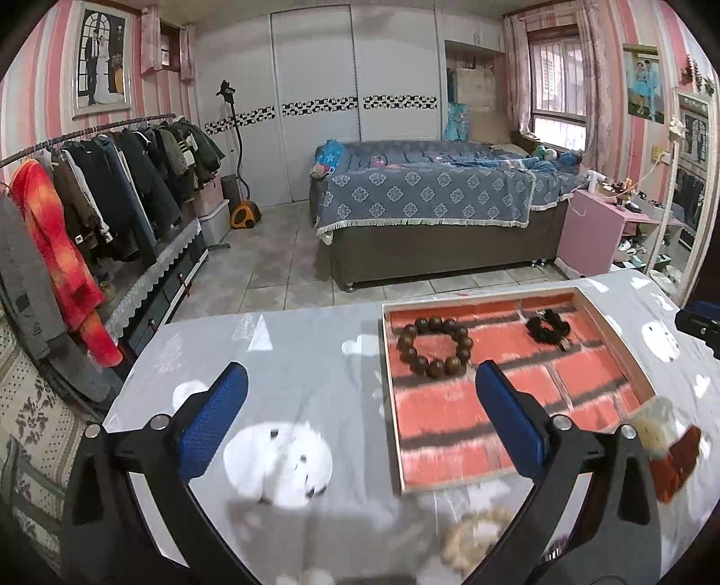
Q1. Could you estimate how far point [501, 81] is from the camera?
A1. Around 2.55m.

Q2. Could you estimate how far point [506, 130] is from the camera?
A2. Around 2.89m.

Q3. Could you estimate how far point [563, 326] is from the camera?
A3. Around 0.31m.

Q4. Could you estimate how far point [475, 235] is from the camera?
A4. Around 1.59m.

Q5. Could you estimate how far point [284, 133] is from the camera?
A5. Around 2.84m.

